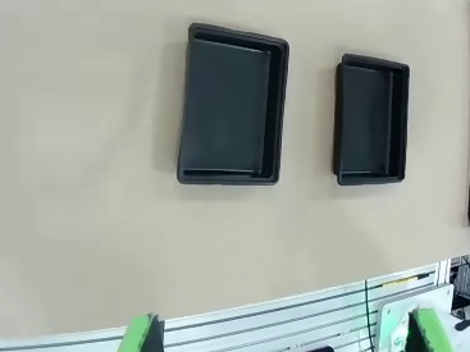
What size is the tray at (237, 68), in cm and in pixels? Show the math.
True span ≈ 18.9 cm
Edge pixels: (226, 183), (239, 32)
Span in the image = sqrt((239 - 226)^2 + (183 - 32)^2) = 152 px
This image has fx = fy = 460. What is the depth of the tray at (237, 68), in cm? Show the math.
Depth = focal length * true span / span in the image = 460 * 18.9 / 152 = 57.2 cm
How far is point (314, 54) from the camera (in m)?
0.643
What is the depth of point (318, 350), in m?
0.890
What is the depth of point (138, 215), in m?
0.540
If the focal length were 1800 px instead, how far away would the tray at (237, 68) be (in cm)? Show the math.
Depth = focal length * true span / span in the image = 1800 * 18.9 / 152 = 223.8 cm
